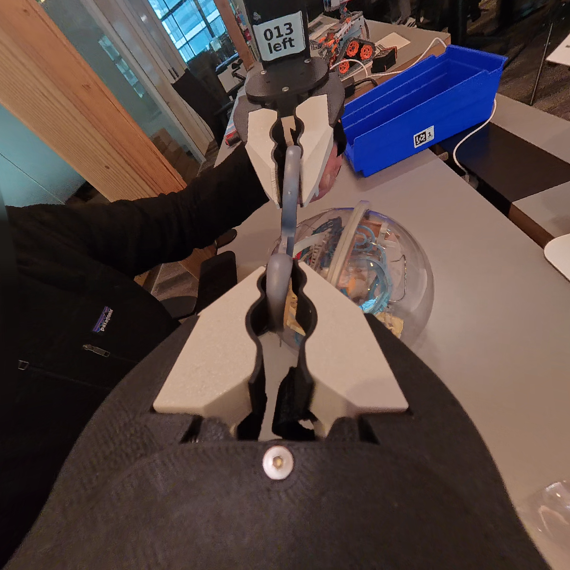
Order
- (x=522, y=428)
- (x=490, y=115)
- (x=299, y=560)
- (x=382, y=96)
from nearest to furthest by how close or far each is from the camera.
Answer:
(x=299, y=560), (x=522, y=428), (x=490, y=115), (x=382, y=96)

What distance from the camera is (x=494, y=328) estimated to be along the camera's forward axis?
314 millimetres

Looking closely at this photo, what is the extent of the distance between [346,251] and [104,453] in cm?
17.1

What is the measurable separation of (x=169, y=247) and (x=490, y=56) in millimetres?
703

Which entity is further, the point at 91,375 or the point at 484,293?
the point at 484,293

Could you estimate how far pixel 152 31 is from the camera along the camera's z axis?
13.391 feet

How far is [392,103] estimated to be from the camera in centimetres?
66.9

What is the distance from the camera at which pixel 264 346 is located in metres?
0.449

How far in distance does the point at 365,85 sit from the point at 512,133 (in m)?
0.400

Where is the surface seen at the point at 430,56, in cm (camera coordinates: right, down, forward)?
(34.2, -53.8, 61.3)

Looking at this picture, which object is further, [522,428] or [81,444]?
[522,428]

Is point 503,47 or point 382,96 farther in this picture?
point 503,47

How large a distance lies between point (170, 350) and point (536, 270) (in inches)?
17.34

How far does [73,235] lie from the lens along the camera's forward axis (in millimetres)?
386

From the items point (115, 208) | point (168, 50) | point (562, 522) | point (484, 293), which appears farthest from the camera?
point (168, 50)

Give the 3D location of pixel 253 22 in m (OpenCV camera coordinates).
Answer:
(-0.026, -0.204, 0.200)

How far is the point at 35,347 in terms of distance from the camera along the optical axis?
0.958ft

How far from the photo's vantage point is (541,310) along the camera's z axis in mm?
303

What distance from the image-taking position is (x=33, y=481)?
24.9 centimetres

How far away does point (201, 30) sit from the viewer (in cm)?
444.8

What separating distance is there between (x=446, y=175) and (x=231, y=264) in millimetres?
494

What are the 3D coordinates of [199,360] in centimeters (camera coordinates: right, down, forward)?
(-2.6, 2.3, 7.4)

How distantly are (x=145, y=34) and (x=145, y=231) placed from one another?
546.2 centimetres
